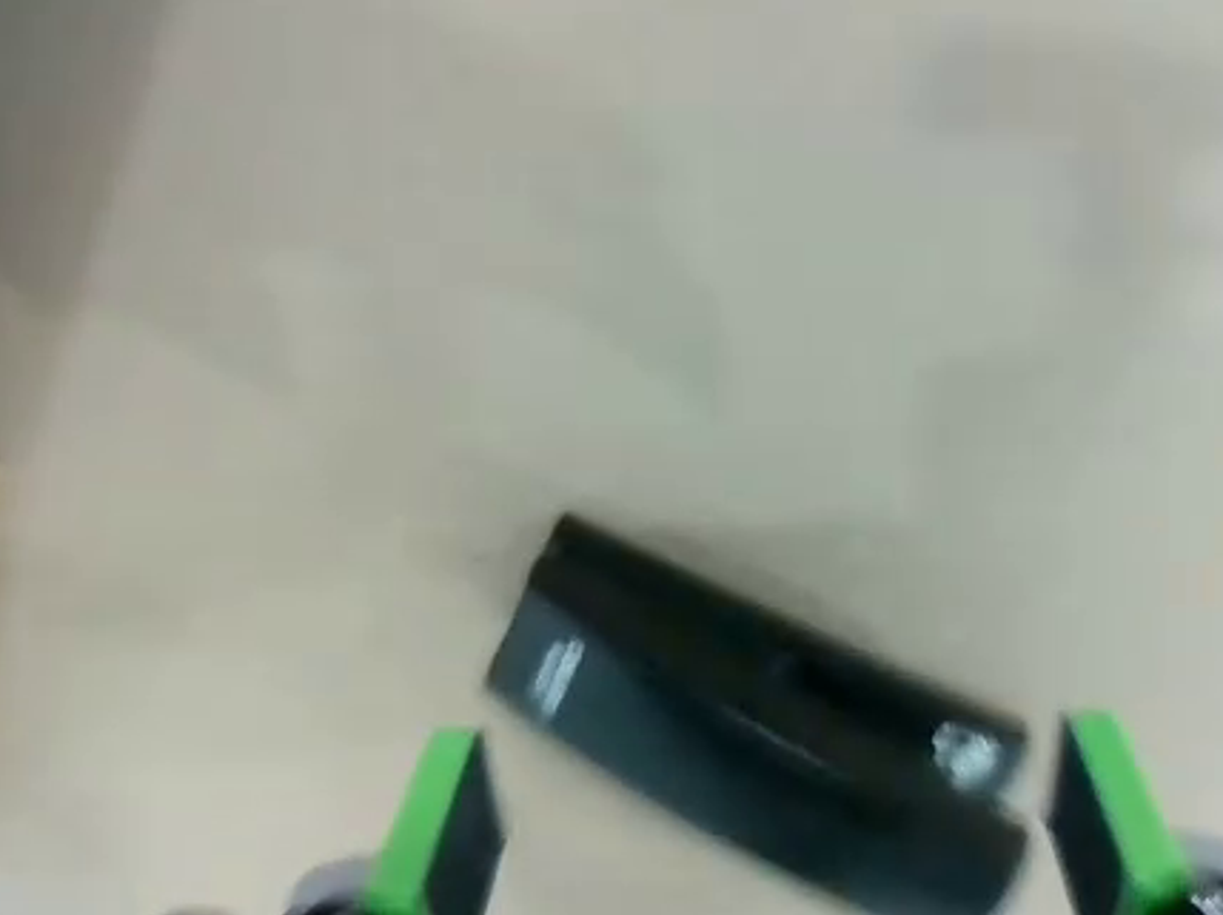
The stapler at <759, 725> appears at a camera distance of 184 mm.
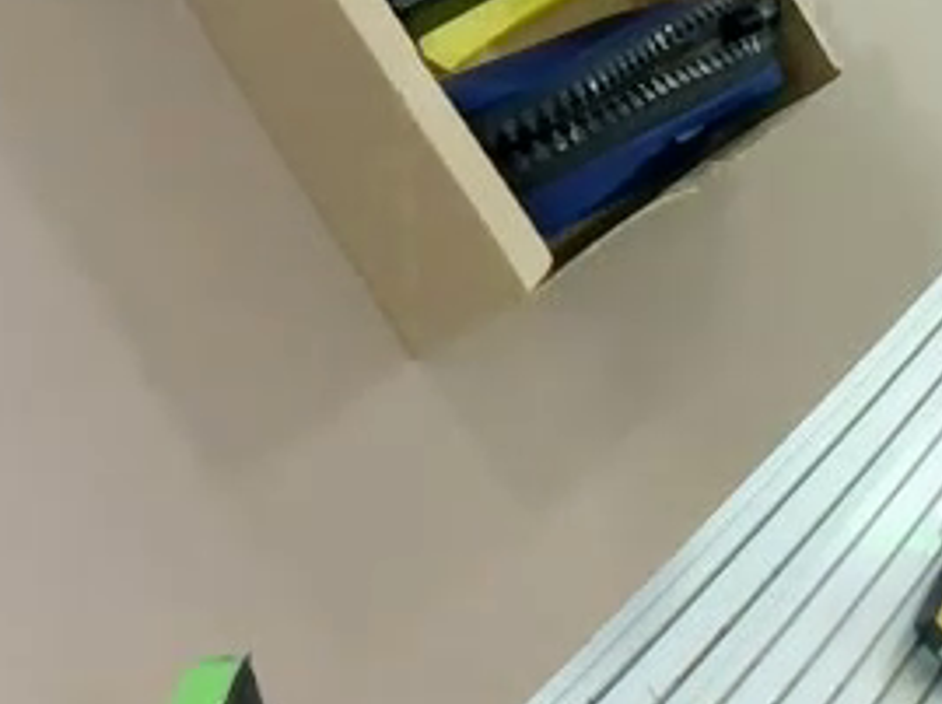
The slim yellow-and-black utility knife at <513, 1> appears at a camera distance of 584 mm.
